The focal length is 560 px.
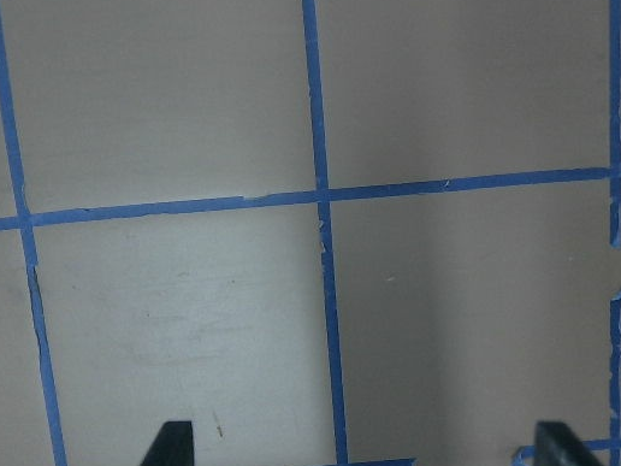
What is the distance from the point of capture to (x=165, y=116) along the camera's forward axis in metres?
0.444

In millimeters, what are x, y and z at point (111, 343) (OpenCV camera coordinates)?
(-167, 93, 469)

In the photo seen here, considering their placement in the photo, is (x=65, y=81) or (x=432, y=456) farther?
(x=432, y=456)

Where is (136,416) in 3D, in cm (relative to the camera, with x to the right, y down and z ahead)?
(-14.9, 15.7, 47.9)

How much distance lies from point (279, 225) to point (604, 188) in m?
0.270

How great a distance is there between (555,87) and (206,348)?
1.171ft

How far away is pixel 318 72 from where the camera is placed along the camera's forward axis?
1.448 feet

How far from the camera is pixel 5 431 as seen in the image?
0.478 metres

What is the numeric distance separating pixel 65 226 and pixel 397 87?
29.0 cm

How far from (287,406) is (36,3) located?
0.380 metres

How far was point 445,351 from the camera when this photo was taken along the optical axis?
0.476 m

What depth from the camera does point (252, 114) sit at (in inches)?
17.52

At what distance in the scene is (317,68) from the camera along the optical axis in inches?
17.36

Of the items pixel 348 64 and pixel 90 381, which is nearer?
pixel 348 64

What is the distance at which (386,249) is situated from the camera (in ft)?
1.517

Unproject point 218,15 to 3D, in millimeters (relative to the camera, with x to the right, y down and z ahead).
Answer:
(-71, -169, 434)

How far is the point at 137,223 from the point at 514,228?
12.19 inches

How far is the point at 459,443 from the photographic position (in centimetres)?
48.8

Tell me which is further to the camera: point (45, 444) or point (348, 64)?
point (45, 444)

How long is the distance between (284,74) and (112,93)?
136 mm

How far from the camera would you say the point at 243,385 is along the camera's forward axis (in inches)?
18.77
